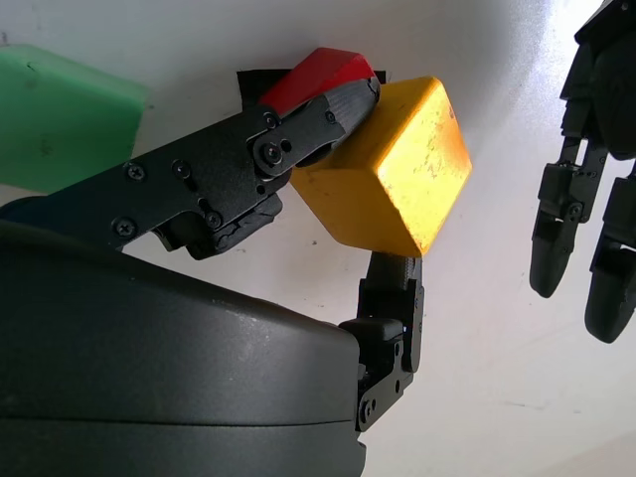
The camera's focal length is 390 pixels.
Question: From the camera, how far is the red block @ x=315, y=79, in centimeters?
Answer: Approx. 17.1 cm

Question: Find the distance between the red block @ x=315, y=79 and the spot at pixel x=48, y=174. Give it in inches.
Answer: Approx. 4.4 in

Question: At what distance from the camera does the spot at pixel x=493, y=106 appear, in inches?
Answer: Approx. 10.1 in

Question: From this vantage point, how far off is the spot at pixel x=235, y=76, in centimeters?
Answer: Approx. 19.5 cm

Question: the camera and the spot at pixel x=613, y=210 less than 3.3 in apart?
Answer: Nope

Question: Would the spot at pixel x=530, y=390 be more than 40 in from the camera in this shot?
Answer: Nope

